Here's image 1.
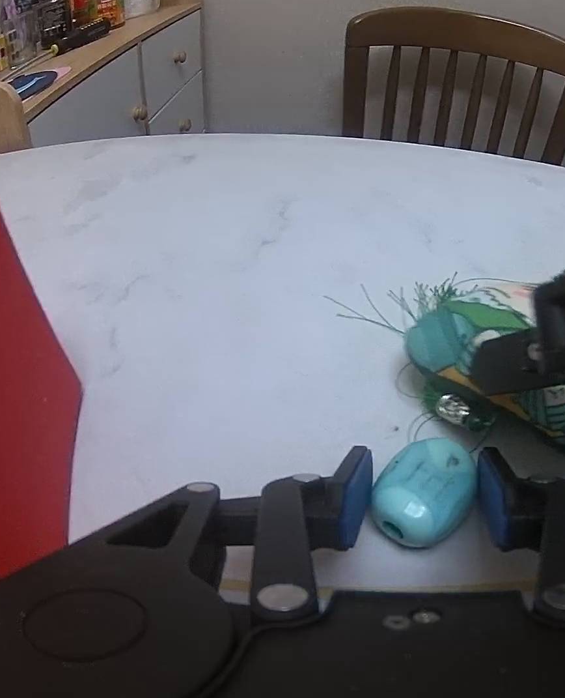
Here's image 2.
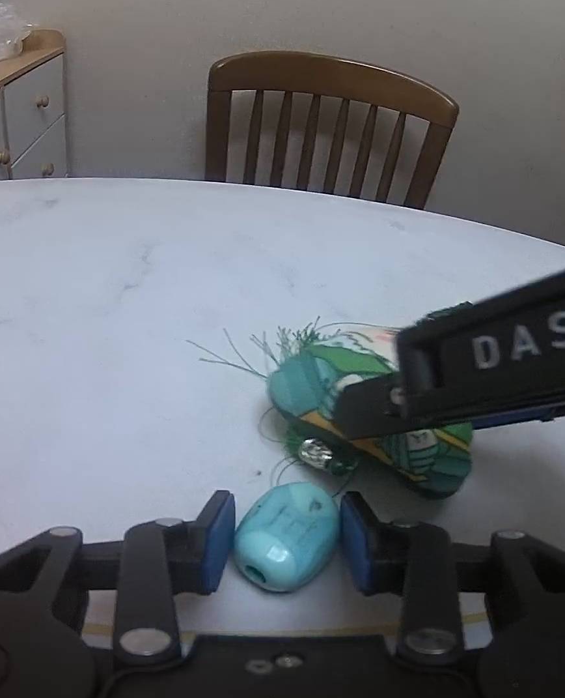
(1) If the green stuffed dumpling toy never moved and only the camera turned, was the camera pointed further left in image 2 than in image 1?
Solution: No
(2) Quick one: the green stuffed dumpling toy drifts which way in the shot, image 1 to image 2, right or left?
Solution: Left
